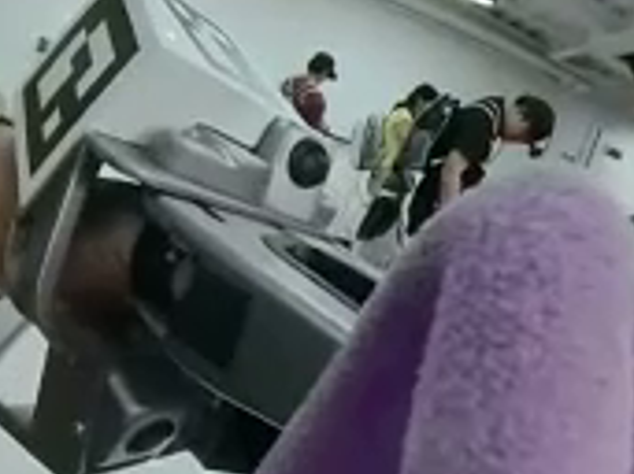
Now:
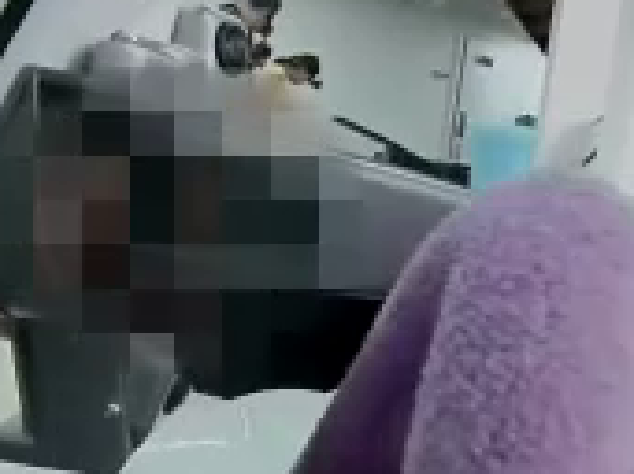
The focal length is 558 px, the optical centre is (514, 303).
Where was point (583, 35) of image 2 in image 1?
out of view
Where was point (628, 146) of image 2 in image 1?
out of view
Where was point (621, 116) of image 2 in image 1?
out of view
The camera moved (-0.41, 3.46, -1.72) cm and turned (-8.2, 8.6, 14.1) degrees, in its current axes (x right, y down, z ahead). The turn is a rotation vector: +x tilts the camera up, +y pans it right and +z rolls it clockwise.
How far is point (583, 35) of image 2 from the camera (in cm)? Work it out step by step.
In image 1: out of view, so can't triangulate
Depth ≈ 385.9 cm
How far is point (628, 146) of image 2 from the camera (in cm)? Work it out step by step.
In image 1: out of view, so can't triangulate
Depth ≈ 315.5 cm
